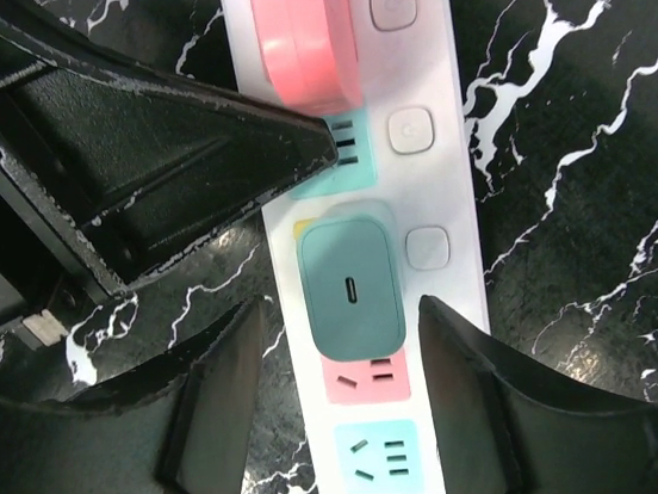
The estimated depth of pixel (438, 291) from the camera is 17.0 centimeters.
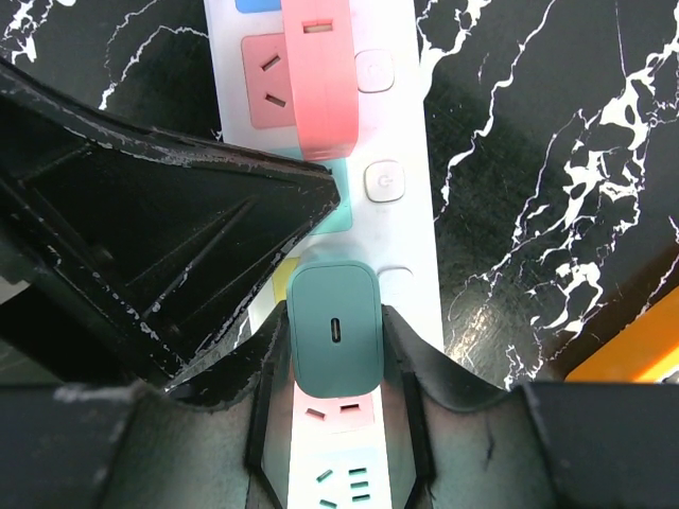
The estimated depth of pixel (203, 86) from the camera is 18.7 centimeters.
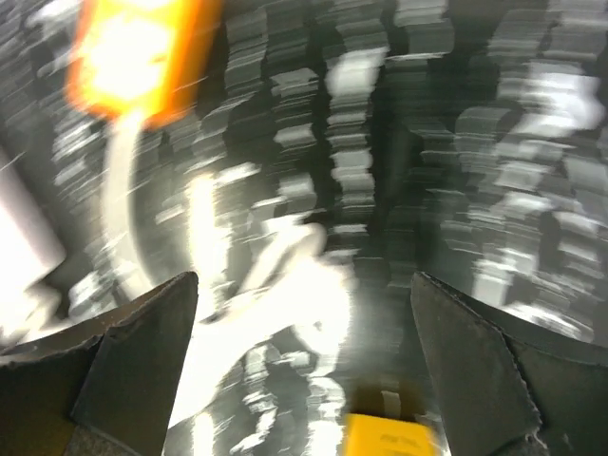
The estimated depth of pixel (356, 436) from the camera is 25.6 centimeters.
